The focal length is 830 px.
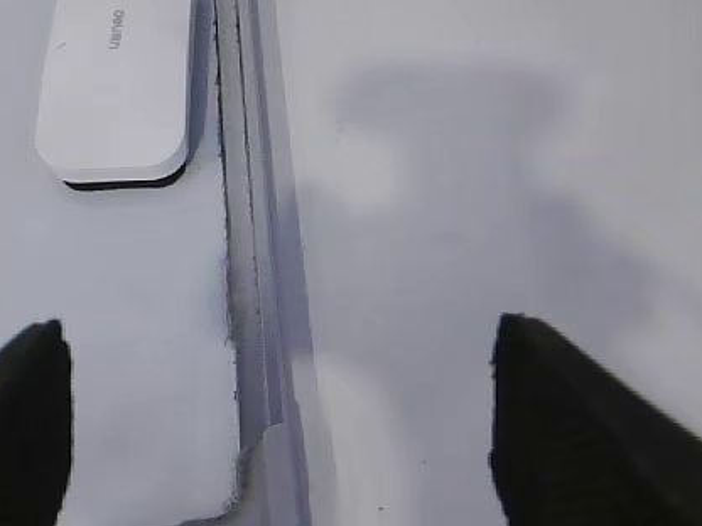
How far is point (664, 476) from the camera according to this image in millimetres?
83

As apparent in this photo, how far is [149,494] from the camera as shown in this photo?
0.29m

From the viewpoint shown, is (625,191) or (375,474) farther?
(625,191)

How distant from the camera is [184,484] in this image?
29.0 centimetres

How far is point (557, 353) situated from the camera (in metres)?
0.11

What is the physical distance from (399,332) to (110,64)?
0.547ft

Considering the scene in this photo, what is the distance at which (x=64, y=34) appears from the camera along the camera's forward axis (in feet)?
1.16

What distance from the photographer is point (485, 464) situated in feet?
1.00

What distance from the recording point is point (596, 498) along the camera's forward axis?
0.09 metres

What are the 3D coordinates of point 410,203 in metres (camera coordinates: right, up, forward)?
(0.026, 0.026, 0.356)

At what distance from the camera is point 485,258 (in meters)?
0.34

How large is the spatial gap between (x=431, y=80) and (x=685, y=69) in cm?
11.6

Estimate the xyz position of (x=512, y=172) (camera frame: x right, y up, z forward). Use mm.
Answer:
(70, 39, 364)

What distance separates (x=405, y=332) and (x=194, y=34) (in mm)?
177

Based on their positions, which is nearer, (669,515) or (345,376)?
(669,515)

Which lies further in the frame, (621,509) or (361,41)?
(361,41)

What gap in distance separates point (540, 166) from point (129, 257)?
0.592 feet
